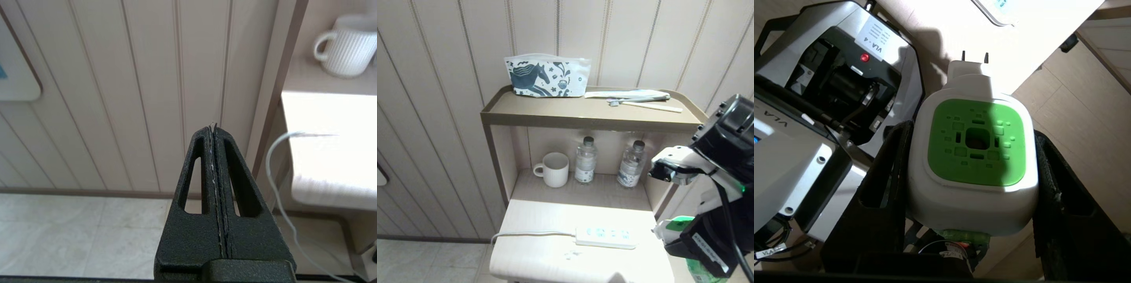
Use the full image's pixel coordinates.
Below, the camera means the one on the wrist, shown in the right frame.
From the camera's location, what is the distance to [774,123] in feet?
1.072

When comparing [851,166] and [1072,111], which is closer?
[851,166]

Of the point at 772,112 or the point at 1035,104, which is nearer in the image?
the point at 772,112

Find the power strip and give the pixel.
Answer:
(1000, 11)

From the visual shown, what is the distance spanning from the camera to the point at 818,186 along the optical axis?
38.2 cm

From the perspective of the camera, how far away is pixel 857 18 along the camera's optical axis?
907mm

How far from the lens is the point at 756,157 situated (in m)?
0.254

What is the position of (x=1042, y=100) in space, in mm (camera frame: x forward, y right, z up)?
(1186, 468, 190)

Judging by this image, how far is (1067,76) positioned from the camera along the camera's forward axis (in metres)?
1.140

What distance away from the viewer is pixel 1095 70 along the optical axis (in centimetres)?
112.8

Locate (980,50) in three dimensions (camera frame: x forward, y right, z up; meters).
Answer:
(0.350, 0.053, 0.126)

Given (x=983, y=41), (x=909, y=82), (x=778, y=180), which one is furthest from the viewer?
(x=909, y=82)

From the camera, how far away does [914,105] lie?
101.2 centimetres

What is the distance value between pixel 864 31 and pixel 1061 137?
1.008 metres

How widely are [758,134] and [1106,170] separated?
1.499 m

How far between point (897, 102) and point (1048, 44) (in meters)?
0.746

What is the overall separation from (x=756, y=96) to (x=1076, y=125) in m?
1.261

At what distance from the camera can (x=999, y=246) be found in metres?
1.514
